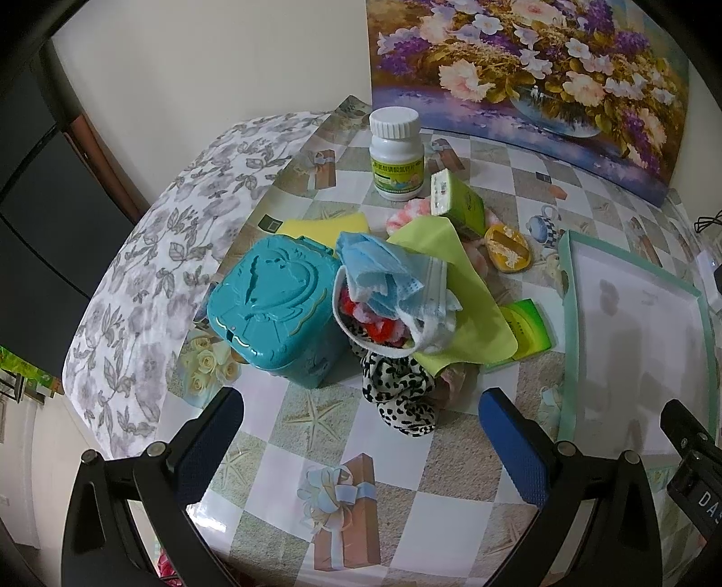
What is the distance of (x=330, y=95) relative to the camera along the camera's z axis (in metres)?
0.445

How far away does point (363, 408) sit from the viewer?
20.5cm

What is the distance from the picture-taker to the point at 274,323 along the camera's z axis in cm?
14.9

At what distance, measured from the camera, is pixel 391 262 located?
127 mm

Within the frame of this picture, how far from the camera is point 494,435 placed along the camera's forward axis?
3.50 inches

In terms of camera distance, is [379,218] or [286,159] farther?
[286,159]

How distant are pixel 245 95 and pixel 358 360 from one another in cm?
66.6

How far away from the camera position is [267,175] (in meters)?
0.370

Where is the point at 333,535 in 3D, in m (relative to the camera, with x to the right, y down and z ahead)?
(-0.019, 0.168, 0.156)

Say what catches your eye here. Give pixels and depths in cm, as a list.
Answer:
- crumpled light-blue pleated face mask [383,275]: 12.1 cm
- lime-green square cloth [469,298]: 18.9 cm
- teal moulded plastic case [271,311]: 15.1 cm
- round orange-yellow pouch [508,249]: 23.2 cm
- green label [399,177]: 26.7 cm
- yellow flat sponge [325,223]: 24.8 cm

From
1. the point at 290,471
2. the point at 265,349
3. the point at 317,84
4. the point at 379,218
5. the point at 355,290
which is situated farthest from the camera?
the point at 317,84

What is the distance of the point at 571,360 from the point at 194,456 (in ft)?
0.826

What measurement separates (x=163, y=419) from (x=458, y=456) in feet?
0.885

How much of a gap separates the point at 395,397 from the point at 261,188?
0.340 m

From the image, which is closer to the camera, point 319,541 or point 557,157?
point 319,541

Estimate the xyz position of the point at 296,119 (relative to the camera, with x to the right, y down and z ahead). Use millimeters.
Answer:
(-132, -395, 464)

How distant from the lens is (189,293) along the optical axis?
0.282 meters

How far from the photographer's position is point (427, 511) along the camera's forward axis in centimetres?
15.9
